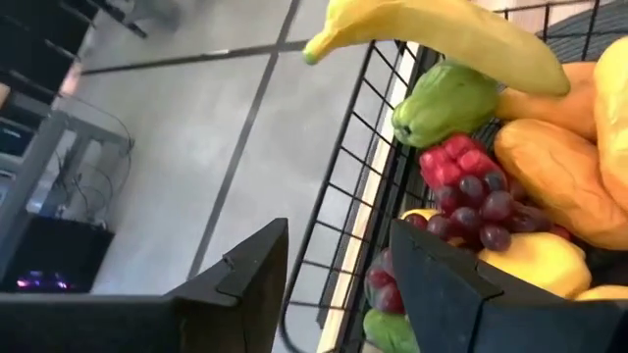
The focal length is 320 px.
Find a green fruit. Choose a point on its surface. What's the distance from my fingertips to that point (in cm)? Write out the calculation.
Where the fingertips would meet: pixel (345, 234), depth ≈ 11.0 cm
Green fruit: pixel (446, 98), depth ≈ 24.9 cm
Forward = object depth - fingertip depth = 24.9 - 11.0 = 13.9 cm
Right of the fingertips ≈ 9.3 cm
Down from the fingertips ≈ -8.3 cm
Total distance = sqrt(forward^2 + right^2 + down^2) = sqrt(13.9^2 + 9.3^2 + (-8.3)^2) = 18.7 cm
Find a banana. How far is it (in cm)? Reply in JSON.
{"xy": [443, 35], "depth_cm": 22.6}
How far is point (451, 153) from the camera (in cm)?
24.2
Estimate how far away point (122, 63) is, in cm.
322.3
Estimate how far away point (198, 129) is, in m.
2.117
